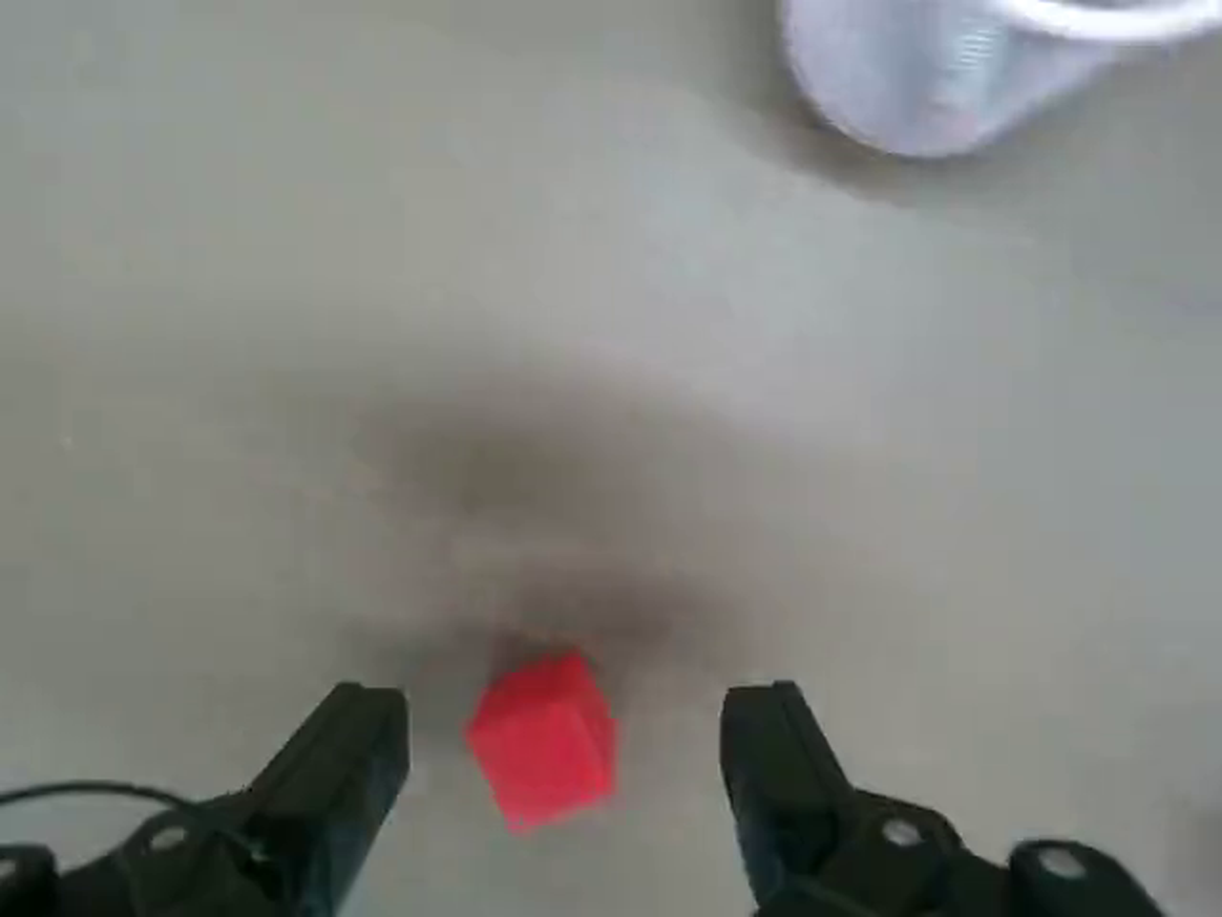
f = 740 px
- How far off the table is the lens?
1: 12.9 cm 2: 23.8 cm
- 2
